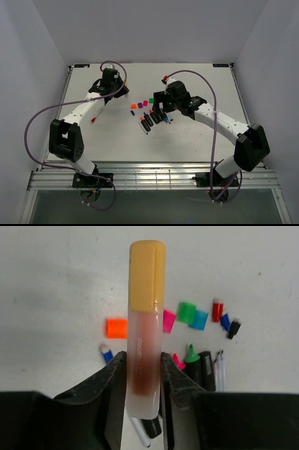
Prompt: Distance, the translucent pen at x=144, y=364 to the yellow cap at x=146, y=273?
Response: approx 6 centimetres

Prompt: please estimate depth for the translucent pen at x=144, y=364
Response: About 14 centimetres.

Prompt: If I drew a straight line from point x=98, y=284 to point x=181, y=423, how long would it be?
Response: Best guess: 25 centimetres.

